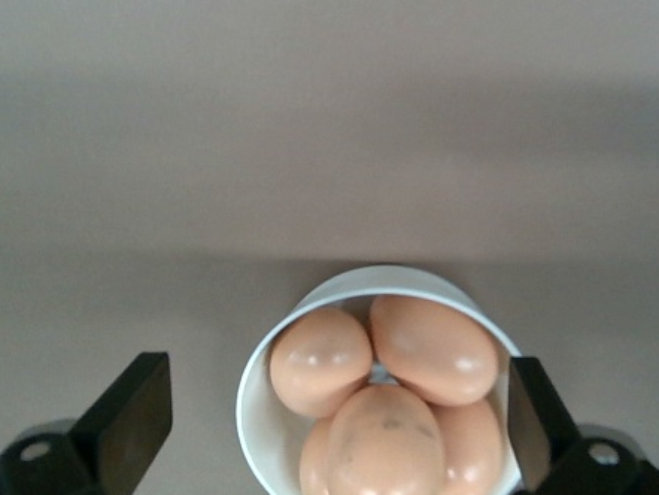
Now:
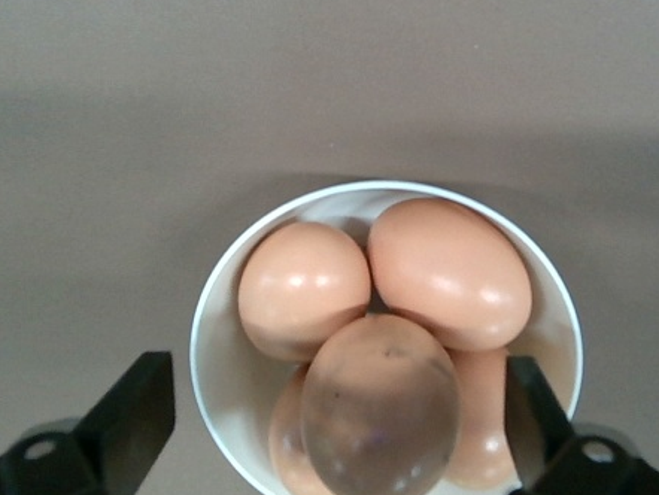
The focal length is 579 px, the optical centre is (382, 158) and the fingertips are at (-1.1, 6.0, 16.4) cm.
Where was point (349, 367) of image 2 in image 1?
[358, 437]
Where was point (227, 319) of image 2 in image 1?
[263, 386]
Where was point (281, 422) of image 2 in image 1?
[308, 464]
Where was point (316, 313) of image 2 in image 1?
[332, 384]
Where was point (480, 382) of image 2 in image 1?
[459, 429]
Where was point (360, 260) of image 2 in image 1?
[363, 337]
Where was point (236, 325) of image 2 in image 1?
[270, 389]
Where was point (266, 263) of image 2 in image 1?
[291, 345]
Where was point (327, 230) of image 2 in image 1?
[337, 317]
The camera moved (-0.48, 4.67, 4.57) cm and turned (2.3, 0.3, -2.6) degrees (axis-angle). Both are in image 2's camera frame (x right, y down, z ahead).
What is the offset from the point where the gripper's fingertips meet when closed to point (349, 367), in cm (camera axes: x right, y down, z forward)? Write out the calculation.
In image 1: (358, 437)
Lens distortion: small
Corrected for the turn = (358, 437) rotated by (-2.3, -0.3, 2.6) degrees = (341, 465)
Parallax in y = 465 - 367 = 98 px
Pixels from centre = 465 - 158 = 307 px
Depth = (focal length * move down - pixels from centre * move ahead) / parallax = (579 * 4.67 - 307 * 4.57) / 98 = (2703.93 - 1402.99) / 98 = 1300.94 / 98 = 13.3 cm
Right of the camera = (x - centre x) * depth / focal length = (349 - 382) * 13.3 / 579 = -0.8 cm
Down from the camera = (y - centre y) * depth / focal length = (367 - 158) * 13.3 / 579 = 4.8 cm
From the fingertips = (right, down, depth) - fingertips = (-0.8, 4.8, 13.3) - (-1.1, 6.0, 16.4) = (0.3, -1.2, -3.1) cm
Between the fingers? maybe
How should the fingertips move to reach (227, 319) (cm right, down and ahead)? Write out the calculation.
In image 1: (263, 386)
Lens distortion: small
Corrected for the turn = (263, 386) rotated by (-2.3, -0.3, 2.6) degrees = (247, 408)
Parallax in y = 408 - 319 = 89 px
Pixels from centre = 408 - 158 = 250 px
Depth = (focal length * move down - pixels from centre * move ahead) / parallax = (579 * 4.67 - 250 * 4.57) / 89 = (2703.93 - 1142.5) / 89 = 1561.43 / 89 = 17.5 cm
Right of the camera = (x - centre x) * depth / focal length = (227 - 382) * 17.5 / 579 = -4.7 cm
Down from the camera = (y - centre y) * depth / focal length = (319 - 158) * 17.5 / 579 = 4.9 cm
From the fingertips = (right, down, depth) - fingertips = (-4.7, 4.9, 17.5) - (-1.1, 6.0, 16.4) = (-3.6, -1.1, 1.1) cm
Between the fingers? maybe
